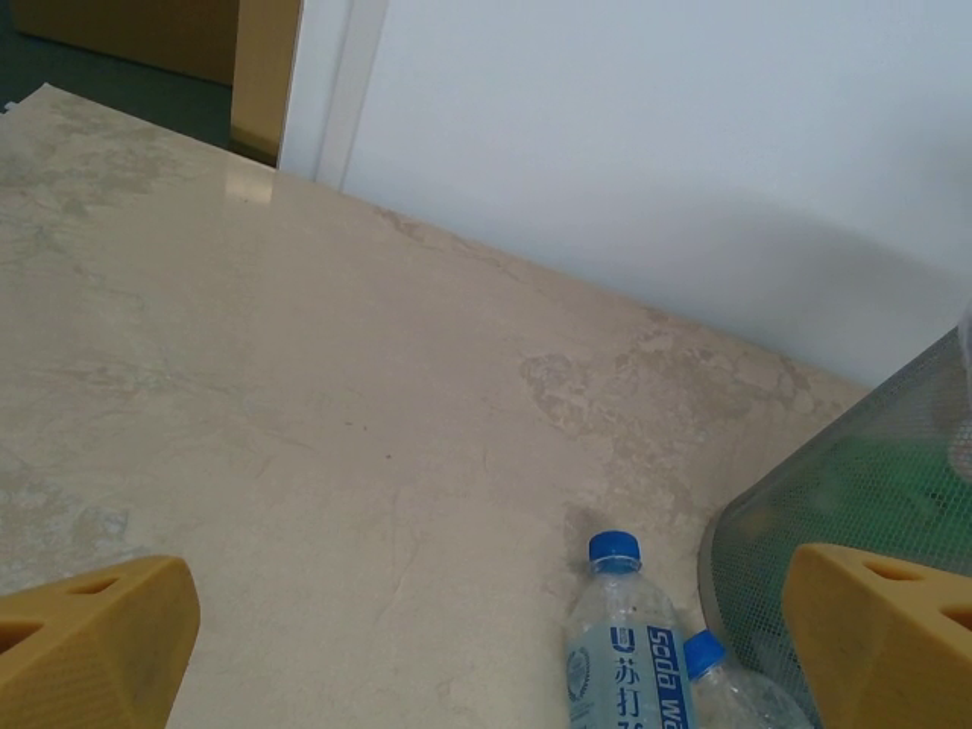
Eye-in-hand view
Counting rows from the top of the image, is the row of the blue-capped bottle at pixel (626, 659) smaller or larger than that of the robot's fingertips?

larger

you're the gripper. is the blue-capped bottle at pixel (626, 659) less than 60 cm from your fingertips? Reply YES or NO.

YES

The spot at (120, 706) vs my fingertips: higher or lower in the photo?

lower

